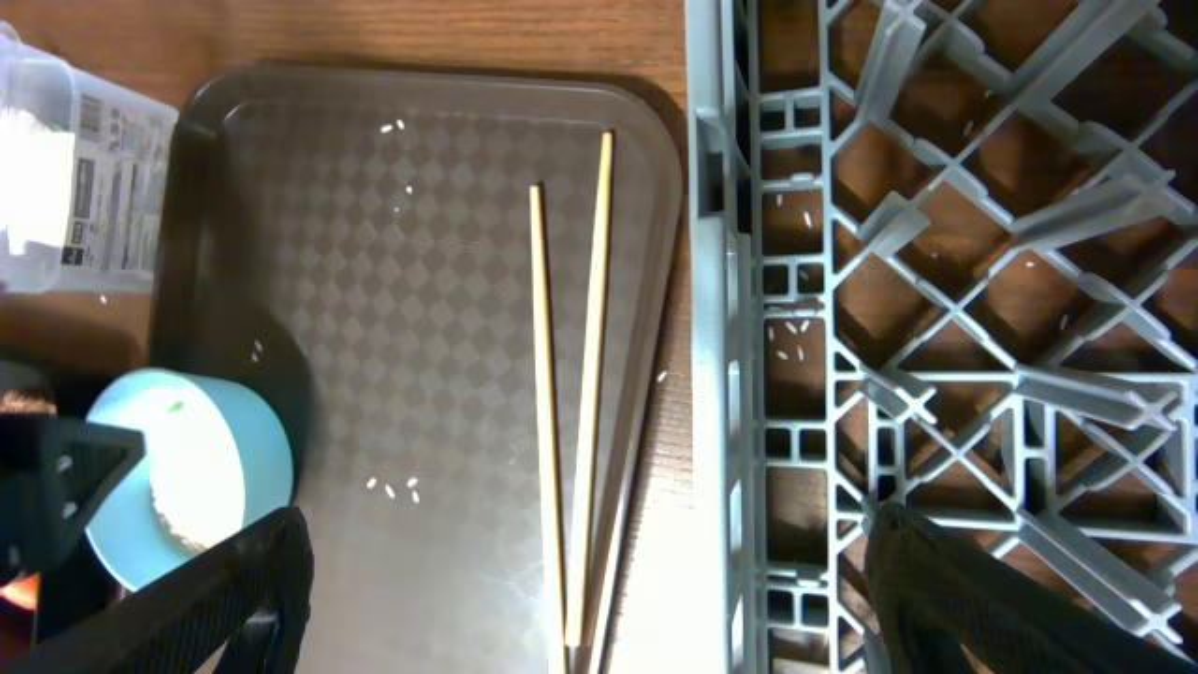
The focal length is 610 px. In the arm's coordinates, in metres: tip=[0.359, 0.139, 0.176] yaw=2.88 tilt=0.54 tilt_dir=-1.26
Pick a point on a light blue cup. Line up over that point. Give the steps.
Light blue cup: pixel (139, 551)
Spot straight below the gripper: (684, 460)
Offset right in the image ≈ -0.314 m
Offset up in the image ≈ -0.083 m
Image right, in the arm's axes = (cos(yaw), sin(yaw)) = (cos(2.88), sin(2.88)) = (-0.966, 0.259)
Image up, in the arm's axes = (-sin(yaw), cos(yaw)) = (-0.259, -0.966)
Move = offset right * image right + offset up * image up = -0.314 * (-0.966, 0.259) + (-0.083) * (-0.259, -0.966) = (0.325, -0.001) m
Target = tip + move = (0.359, 0.139) + (0.325, -0.001) = (0.684, 0.138) m
Length of the move = sqrt(0.325^2 + (-0.001)^2) = 0.325 m
Lined up to begin with (within 0.02 m)? 0.325 >= 0.02, so no
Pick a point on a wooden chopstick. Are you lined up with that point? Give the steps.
Wooden chopstick: pixel (601, 236)
Spot straight below the gripper: (684, 460)
Offset right in the image ≈ -0.053 m
Offset up in the image ≈ 0.083 m
Image right, in the arm's axes = (cos(yaw), sin(yaw)) = (cos(2.88), sin(2.88)) = (-0.966, 0.259)
Image up, in the arm's axes = (-sin(yaw), cos(yaw)) = (-0.259, -0.966)
Move = offset right * image right + offset up * image up = -0.053 * (-0.966, 0.259) + 0.083 * (-0.259, -0.966) = (0.030, -0.094) m
Target = tip + move = (0.359, 0.139) + (0.030, -0.094) = (0.389, 0.045) m
Length of the move = sqrt(0.030^2 + (-0.094)^2) = 0.099 m
Lined up (within 0.02 m)? 0.099 >= 0.02, so no
